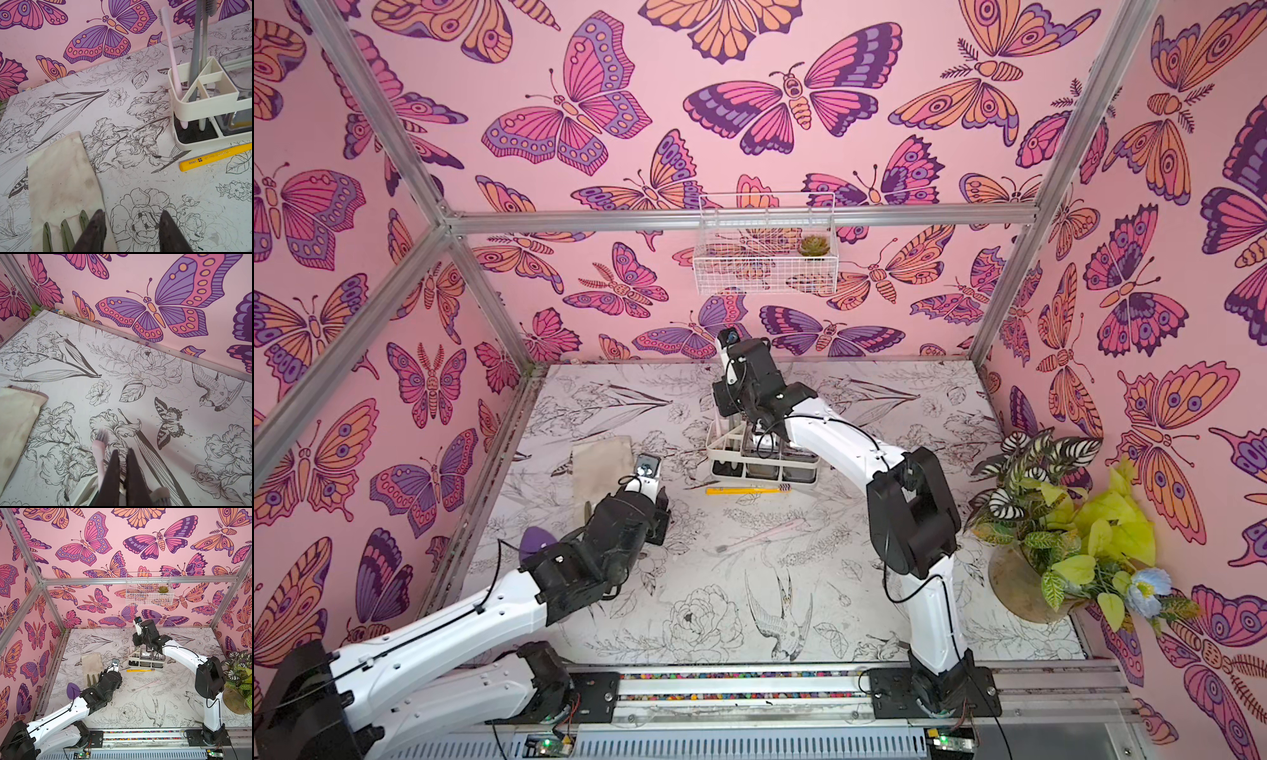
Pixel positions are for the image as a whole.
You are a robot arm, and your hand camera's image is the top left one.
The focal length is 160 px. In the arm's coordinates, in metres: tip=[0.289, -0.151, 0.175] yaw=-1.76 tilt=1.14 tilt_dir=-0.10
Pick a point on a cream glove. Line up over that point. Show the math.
Cream glove: at (60, 181)
Where the gripper would land: (157, 243)
Offset right in the picture ≈ -0.167 m
Offset up in the picture ≈ 0.091 m
Picture right, in the arm's axes = (cos(yaw), sin(yaw)) = (cos(-1.76), sin(-1.76)) = (-0.188, -0.982)
Picture up, in the arm's axes = (-sin(yaw), cos(yaw)) = (0.982, -0.188)
Move = offset right × picture right + offset up × picture up = -0.167 × (-0.188, -0.982) + 0.091 × (0.982, -0.188) = (0.121, 0.147) m
Target = tip + move = (0.289, -0.151) + (0.121, 0.147) = (0.410, -0.004) m
Length of the move = √(0.121² + 0.147²) = 0.190 m
Lined up before moving (within 0.02 m)? 0.190 ≥ 0.02, so no
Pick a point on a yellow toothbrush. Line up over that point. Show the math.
Yellow toothbrush: at (232, 151)
Where the gripper would land: (157, 243)
Offset right in the picture ≈ 0.136 m
Offset up in the picture ≈ 0.112 m
Picture right, in the arm's axes = (cos(yaw), sin(yaw)) = (cos(-1.76), sin(-1.76)) = (-0.188, -0.982)
Picture up, in the arm's axes = (-sin(yaw), cos(yaw)) = (0.982, -0.188)
Move = offset right × picture right + offset up × picture up = 0.136 × (-0.188, -0.982) + 0.112 × (0.982, -0.188) = (0.084, -0.155) m
Target = tip + move = (0.289, -0.151) + (0.084, -0.155) = (0.373, -0.306) m
Length of the move = √(0.084² + (-0.155)²) = 0.176 m
Lined up before moving (within 0.02 m)? 0.176 ≥ 0.02, so no
